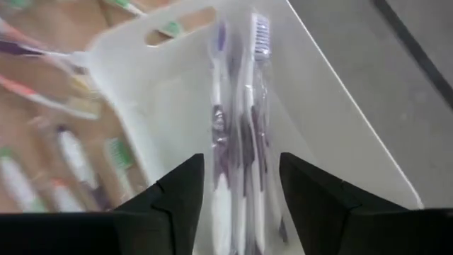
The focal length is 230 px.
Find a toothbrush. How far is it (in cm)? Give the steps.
Pixel: (76, 159)
Edges: (73, 173), (90, 164)
Apparent size = √((90 - 73)² + (173 - 164)²) = 19 px
Physical size ≈ 1.5 cm
Depth = focal length · physical size / apparent size = 230 · 1.5 / 19 = 18.2 cm
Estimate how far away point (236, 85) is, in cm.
17.9
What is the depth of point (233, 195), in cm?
16.8
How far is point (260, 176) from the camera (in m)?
0.160
